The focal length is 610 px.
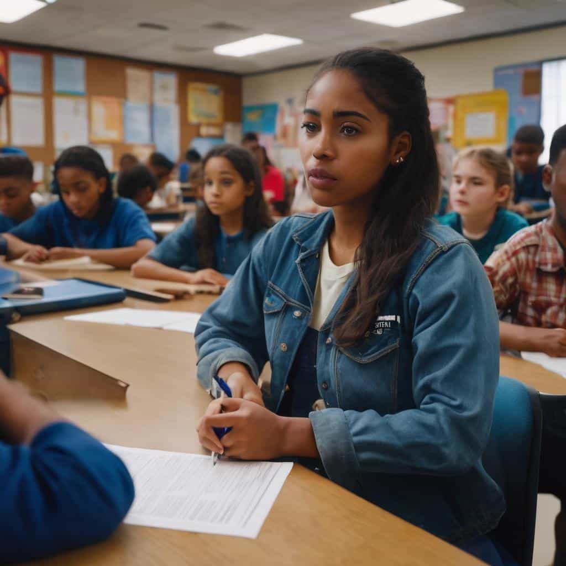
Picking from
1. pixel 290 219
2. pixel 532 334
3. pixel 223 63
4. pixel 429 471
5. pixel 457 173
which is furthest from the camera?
pixel 223 63

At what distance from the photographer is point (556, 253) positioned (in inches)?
63.1

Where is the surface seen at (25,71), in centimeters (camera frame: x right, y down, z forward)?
(-294, -242, 696)

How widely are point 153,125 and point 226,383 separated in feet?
25.3

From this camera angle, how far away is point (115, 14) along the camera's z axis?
5.61 m

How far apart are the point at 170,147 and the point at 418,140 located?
777cm

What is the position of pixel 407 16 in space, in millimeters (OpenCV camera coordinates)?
(1127, -2422, 5531)

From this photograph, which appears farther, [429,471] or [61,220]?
[61,220]

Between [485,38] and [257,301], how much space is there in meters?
6.19

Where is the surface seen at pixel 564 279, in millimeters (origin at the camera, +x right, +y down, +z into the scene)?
(747, -8, 1616)

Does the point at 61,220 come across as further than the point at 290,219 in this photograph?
Yes

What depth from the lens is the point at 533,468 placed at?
37.6 inches

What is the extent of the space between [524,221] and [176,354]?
1.78 m

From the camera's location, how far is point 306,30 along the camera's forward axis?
6129 mm

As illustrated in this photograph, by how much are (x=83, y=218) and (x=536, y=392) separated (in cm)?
239

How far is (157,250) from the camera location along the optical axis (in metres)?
2.58

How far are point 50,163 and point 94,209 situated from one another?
194 inches

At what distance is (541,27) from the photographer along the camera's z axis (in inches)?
232

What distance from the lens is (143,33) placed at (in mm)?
6352

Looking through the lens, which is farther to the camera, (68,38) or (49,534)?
(68,38)

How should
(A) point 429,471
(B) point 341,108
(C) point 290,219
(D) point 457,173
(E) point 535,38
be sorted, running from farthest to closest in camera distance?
(E) point 535,38, (D) point 457,173, (C) point 290,219, (B) point 341,108, (A) point 429,471

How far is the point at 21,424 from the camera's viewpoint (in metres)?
0.60

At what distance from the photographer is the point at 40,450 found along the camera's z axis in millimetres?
573
